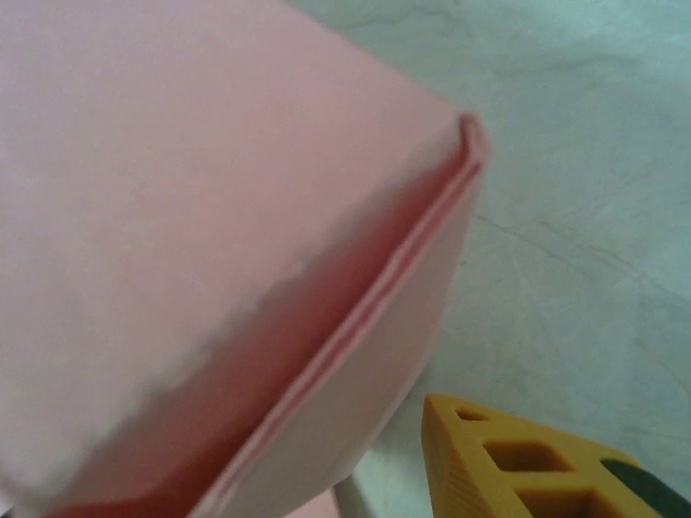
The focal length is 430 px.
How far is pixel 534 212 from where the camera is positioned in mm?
124

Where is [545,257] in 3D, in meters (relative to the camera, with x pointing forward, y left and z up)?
(0.121, -0.059, 0.001)

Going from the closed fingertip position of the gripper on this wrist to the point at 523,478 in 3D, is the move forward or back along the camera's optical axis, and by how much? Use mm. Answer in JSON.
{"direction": "back", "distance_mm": 34}

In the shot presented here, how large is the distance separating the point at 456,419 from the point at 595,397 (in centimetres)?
5.9

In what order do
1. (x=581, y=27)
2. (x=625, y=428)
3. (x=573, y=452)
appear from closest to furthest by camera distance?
(x=573, y=452)
(x=625, y=428)
(x=581, y=27)

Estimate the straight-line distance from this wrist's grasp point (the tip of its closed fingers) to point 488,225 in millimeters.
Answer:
72

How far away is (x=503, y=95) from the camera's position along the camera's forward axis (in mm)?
133

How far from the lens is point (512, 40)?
136 millimetres

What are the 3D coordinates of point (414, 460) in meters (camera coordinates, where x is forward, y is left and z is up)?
(0.121, -0.021, -0.057)

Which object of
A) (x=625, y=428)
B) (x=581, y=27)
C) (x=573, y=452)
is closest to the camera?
(x=573, y=452)

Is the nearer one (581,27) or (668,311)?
(668,311)

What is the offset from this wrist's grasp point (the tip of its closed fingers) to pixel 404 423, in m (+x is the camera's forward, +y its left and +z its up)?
(0.031, -0.017, -0.013)

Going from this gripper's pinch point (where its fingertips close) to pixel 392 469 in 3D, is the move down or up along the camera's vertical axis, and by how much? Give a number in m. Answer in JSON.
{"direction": "down", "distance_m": 0.026}

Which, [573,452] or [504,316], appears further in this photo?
[504,316]

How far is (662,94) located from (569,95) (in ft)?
0.079

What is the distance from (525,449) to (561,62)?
0.117 metres

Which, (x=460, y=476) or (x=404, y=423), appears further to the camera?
(x=404, y=423)

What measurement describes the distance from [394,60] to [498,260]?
0.078 meters

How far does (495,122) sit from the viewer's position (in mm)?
133

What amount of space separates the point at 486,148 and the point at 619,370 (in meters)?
0.071

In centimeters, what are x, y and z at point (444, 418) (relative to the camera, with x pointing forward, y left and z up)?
(7.7, -1.9, -2.9)

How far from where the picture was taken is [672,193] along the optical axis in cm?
11.5

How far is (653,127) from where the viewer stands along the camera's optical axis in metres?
0.120

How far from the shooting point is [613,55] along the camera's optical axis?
12.6cm

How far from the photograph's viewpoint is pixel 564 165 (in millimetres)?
124

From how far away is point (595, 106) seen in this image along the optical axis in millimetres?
125

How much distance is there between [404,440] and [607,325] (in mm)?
65
